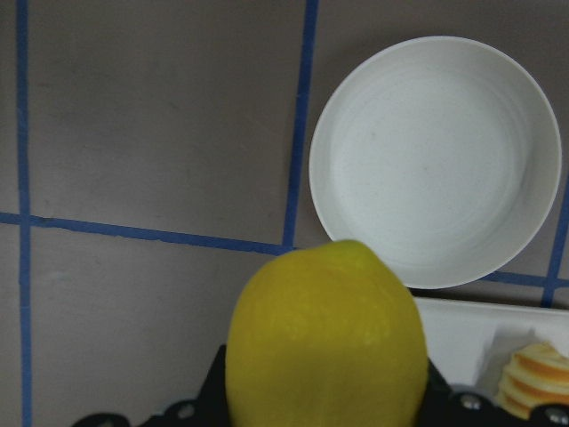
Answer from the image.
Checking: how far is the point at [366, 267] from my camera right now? I'd estimate 0.128 m.
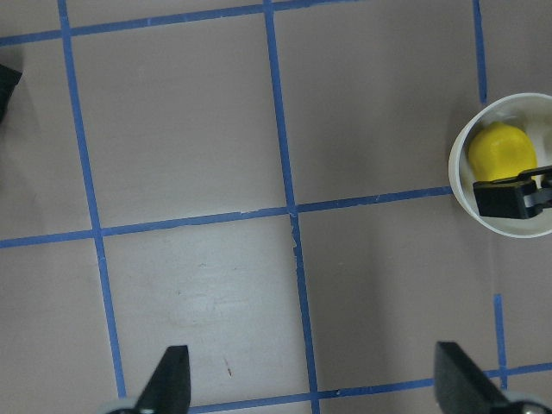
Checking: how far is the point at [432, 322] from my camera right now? I'd estimate 0.502 m.
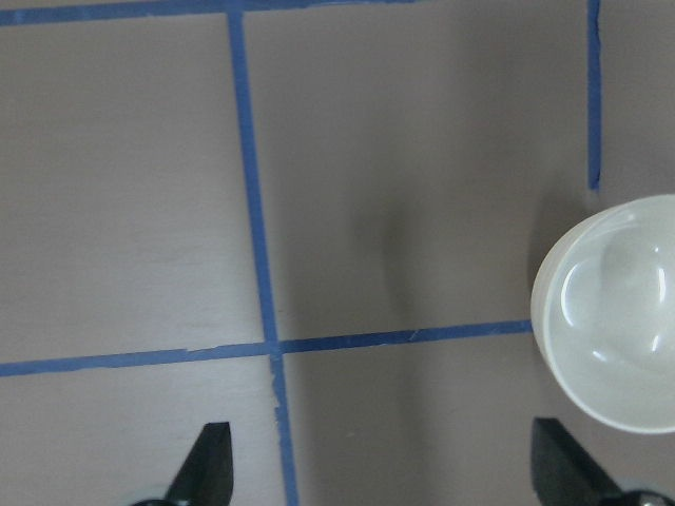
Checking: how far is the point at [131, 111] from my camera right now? I'd estimate 0.332 m.
